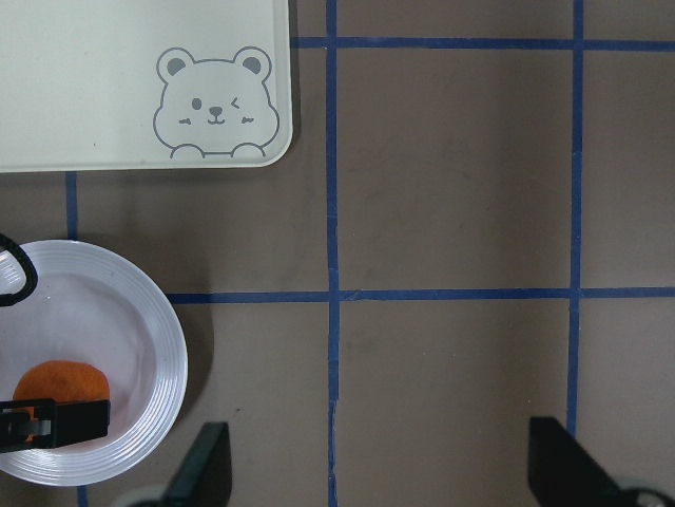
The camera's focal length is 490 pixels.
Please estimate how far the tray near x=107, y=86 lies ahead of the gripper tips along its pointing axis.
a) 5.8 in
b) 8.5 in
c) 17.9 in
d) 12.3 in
d)

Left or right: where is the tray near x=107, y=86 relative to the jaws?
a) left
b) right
a)

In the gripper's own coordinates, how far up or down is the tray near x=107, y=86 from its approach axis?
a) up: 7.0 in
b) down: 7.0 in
a)

